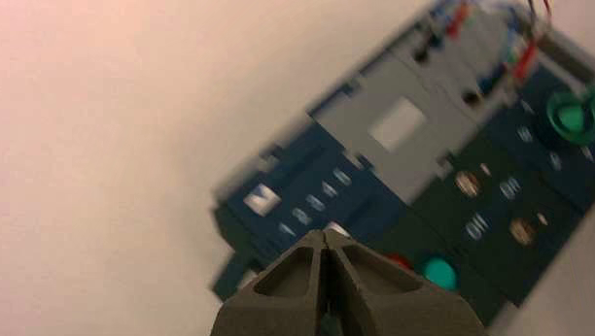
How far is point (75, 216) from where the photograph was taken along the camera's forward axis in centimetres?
38.0

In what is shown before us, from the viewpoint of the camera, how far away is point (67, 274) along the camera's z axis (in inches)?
14.24

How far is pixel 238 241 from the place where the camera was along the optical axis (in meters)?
0.299

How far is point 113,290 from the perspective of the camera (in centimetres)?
36.0

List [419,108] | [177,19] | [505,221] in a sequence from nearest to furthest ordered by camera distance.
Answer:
1. [505,221]
2. [419,108]
3. [177,19]

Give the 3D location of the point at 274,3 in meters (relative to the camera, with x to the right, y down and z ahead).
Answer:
(-0.026, -0.192, 0.491)

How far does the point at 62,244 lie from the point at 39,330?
7.3 centimetres

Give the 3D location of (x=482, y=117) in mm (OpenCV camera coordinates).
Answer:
(157, -43, 358)

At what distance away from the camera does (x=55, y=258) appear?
36.5 cm

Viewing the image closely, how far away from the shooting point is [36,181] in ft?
1.276

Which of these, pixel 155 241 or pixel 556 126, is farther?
pixel 155 241

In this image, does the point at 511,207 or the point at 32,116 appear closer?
the point at 511,207

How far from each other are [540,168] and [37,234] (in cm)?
43.6

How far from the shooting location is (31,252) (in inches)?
14.37

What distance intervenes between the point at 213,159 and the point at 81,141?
12.9 cm

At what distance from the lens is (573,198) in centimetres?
33.7

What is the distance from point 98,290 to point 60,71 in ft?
0.757

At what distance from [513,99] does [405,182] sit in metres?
0.132

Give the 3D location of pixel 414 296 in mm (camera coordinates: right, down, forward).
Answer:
(24, 26, 85)

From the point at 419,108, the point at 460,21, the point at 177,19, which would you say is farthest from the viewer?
the point at 177,19

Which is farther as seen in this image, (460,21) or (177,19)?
(177,19)

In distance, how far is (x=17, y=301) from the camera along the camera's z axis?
350mm

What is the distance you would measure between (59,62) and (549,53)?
0.484 meters
